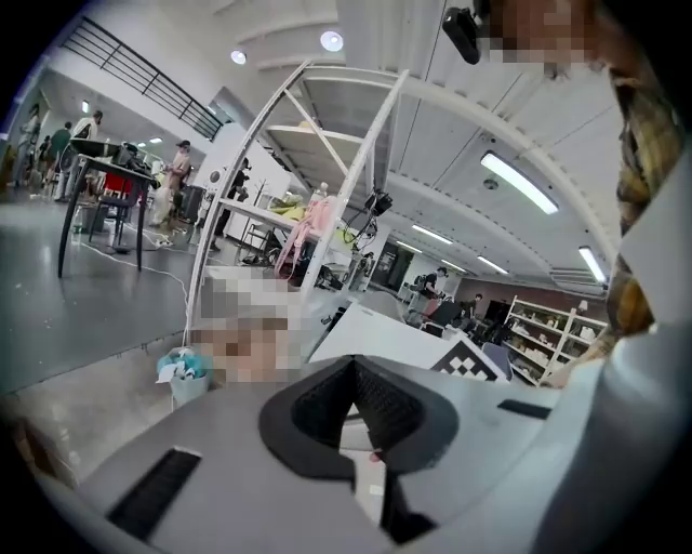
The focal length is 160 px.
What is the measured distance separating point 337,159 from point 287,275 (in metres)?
0.677

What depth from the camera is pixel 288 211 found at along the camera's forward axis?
0.751m

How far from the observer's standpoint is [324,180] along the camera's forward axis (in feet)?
3.605

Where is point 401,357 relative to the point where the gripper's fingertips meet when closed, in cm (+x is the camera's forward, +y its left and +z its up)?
(34.8, -15.4, -20.6)

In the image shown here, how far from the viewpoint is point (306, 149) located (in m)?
0.762

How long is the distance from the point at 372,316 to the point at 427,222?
14.649 feet

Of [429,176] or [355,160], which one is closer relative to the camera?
[355,160]

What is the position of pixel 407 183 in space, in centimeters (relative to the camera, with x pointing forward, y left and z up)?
(284.1, -112.8, 175.5)

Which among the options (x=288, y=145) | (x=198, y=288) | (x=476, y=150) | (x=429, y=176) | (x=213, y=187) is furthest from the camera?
(x=429, y=176)

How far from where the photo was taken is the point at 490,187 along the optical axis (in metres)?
1.481

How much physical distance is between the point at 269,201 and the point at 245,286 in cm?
49.1

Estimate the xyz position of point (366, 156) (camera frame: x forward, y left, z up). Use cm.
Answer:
(54.1, -6.5, 44.6)

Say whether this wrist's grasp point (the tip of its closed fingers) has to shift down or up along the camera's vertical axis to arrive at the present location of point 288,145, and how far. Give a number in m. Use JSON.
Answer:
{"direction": "up", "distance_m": 0.785}

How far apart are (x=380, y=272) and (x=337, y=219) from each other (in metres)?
4.922

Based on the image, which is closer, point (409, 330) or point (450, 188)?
point (409, 330)

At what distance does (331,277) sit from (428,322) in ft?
4.272

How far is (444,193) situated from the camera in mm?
2726

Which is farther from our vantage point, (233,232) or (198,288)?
(233,232)

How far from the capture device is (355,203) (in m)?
1.377

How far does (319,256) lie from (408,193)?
3.553 metres

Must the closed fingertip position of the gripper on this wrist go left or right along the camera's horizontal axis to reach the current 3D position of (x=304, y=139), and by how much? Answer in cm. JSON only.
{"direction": "left", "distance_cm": 22.8}

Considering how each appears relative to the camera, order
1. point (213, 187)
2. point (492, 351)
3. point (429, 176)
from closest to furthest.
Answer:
point (492, 351), point (213, 187), point (429, 176)

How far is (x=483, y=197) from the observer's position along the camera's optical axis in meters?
2.204

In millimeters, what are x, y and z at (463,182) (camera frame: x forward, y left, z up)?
(2174, -1894, 1516)

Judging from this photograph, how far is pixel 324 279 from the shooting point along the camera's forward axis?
1.397 meters

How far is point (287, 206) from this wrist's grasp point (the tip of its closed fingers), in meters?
0.959

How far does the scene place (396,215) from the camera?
15.856 ft
